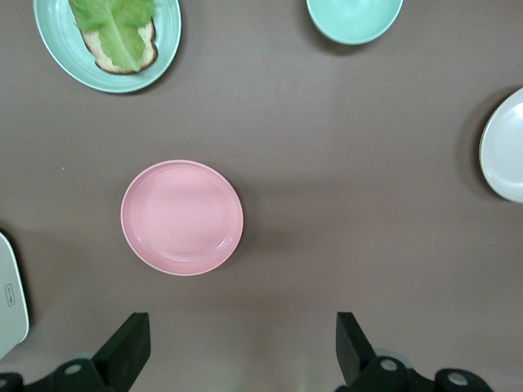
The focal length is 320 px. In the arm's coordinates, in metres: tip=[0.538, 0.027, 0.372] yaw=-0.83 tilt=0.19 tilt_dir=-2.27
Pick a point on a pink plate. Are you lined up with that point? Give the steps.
Pink plate: at (182, 218)
Spot straight below the gripper: (252, 175)
Error right in the picture: about -0.120 m
Error up in the picture: about -0.070 m
Picture right, in the arm's axes = (cos(yaw), sin(yaw)) = (cos(-0.83), sin(-0.83)) = (0.675, -0.738)
Picture up, in the arm's axes = (-sin(yaw), cos(yaw)) = (0.738, 0.675)
Move = error right * picture right + error up * picture up = -0.120 * (0.675, -0.738) + (-0.070) * (0.738, 0.675) = (-0.133, 0.041) m
New position = tip + move = (0.538, 0.027) + (-0.133, 0.041) = (0.405, 0.068) m
Length of the move = sqrt((-0.133)^2 + 0.041^2) = 0.139 m
Lined up (within 0.02 m)? 0.139 >= 0.02, so no
